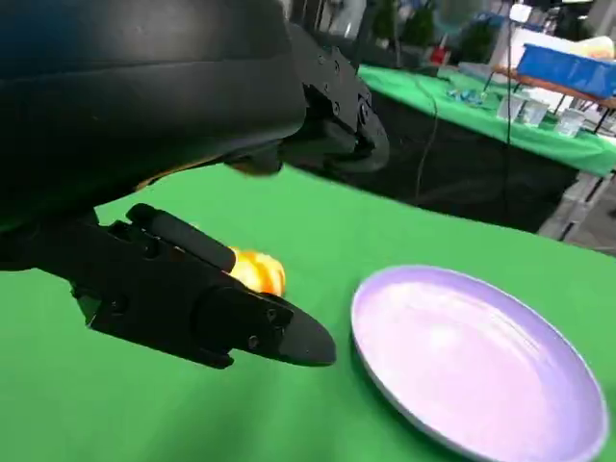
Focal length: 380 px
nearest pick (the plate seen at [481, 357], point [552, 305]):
the plate seen at [481, 357]
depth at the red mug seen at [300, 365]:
not in frame
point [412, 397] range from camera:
0.270 metres
